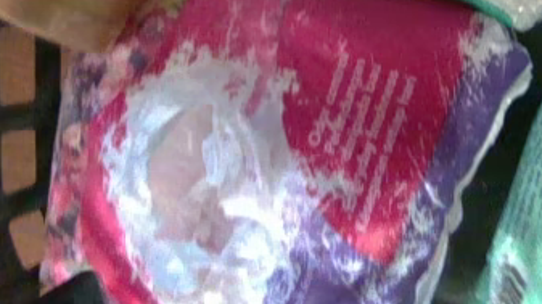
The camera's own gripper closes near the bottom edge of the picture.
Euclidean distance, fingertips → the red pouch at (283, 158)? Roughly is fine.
~5 cm
